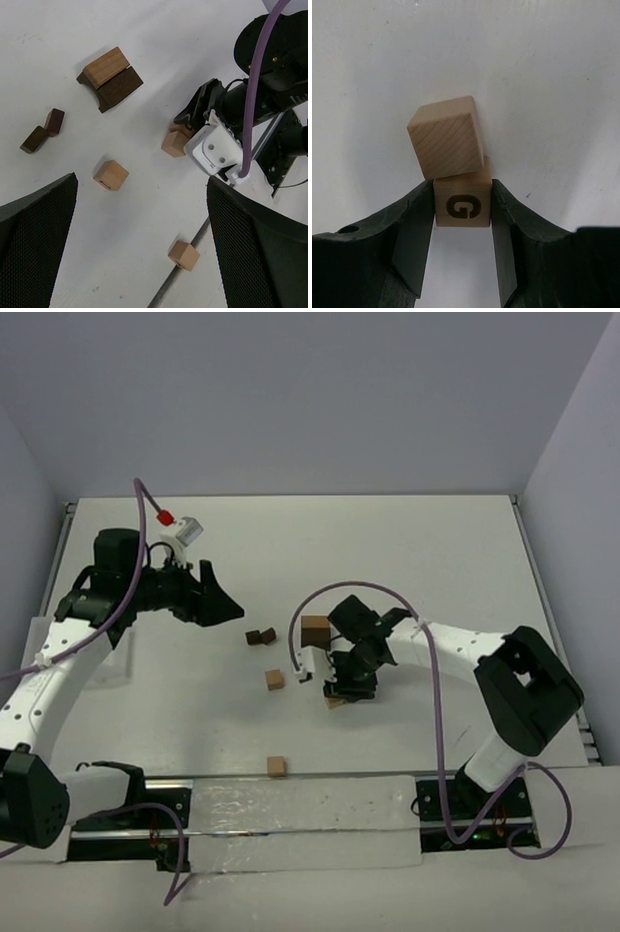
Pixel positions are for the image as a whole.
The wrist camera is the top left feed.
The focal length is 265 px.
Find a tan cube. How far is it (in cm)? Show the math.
Location: (112, 175)
Edge pixels: (103, 187), (118, 163)
Apparent size = √((118 - 103)² + (187 - 163)²) = 28 px
Actual size ≈ 3.8 cm
Depth = focal length · actual size / apparent size = 265 · 3.8 / 28 = 36.0 cm
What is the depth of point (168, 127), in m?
0.440
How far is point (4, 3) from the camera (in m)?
0.327
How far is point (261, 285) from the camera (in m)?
0.074
